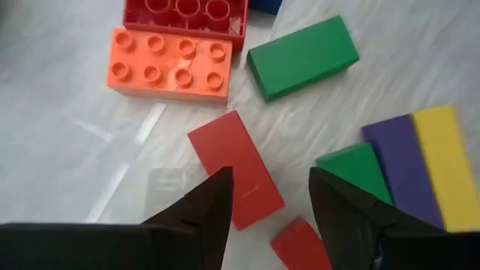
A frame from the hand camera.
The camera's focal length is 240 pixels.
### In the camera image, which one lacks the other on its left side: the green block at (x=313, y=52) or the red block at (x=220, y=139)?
the red block

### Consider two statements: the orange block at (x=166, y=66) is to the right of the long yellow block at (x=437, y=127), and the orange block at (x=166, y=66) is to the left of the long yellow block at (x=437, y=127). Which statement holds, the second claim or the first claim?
the second claim

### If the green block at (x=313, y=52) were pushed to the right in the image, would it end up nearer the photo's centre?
no

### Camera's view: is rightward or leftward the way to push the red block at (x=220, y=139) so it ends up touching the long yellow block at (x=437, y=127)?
rightward

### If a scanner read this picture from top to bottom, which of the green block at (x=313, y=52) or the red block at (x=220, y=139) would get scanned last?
the red block

